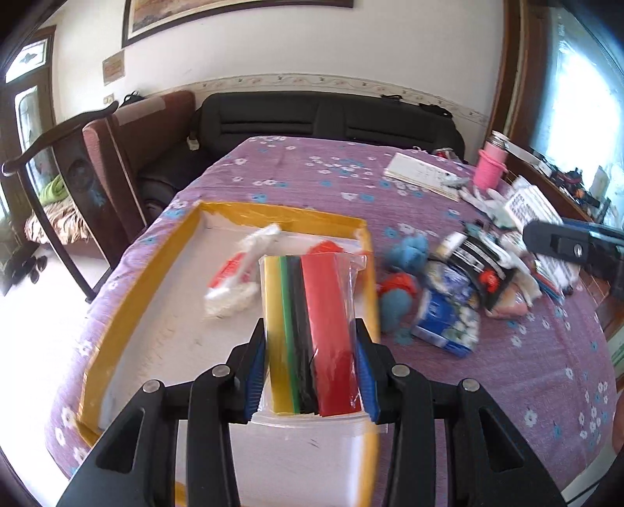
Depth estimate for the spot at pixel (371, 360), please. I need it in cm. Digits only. 8.3
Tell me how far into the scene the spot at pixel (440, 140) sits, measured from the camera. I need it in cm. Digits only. 129.4
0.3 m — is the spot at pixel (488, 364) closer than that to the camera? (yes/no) Yes.
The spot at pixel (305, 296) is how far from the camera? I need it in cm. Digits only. 10.6
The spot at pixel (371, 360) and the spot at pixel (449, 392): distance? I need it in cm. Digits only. 3.3
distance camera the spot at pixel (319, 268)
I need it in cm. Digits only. 11.1
